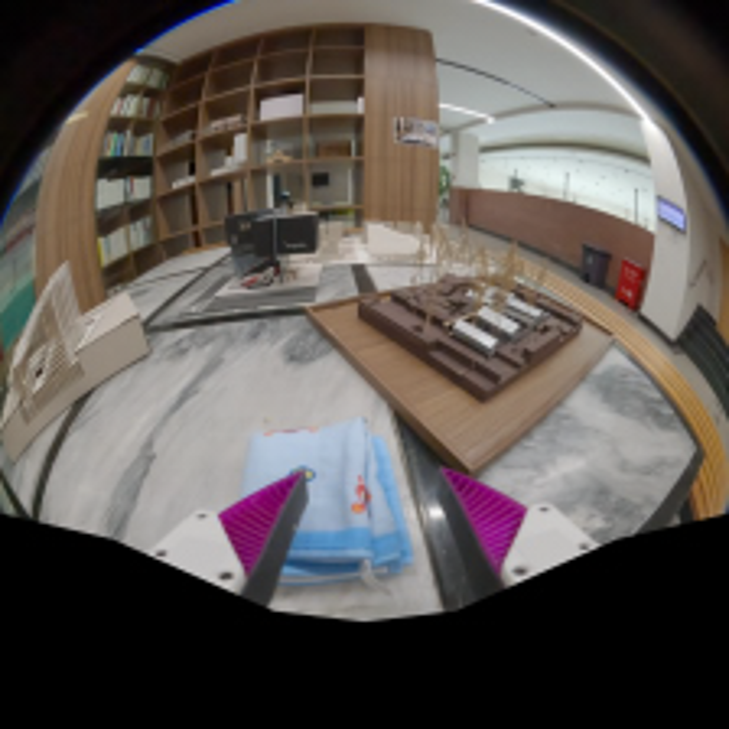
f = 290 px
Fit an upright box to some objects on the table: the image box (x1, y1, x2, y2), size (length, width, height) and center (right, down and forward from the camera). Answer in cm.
1. blue folded towel: [244, 417, 413, 586]; [13.6, 12.9, 4.5]; [-3.5, 11.1, 21.0] cm

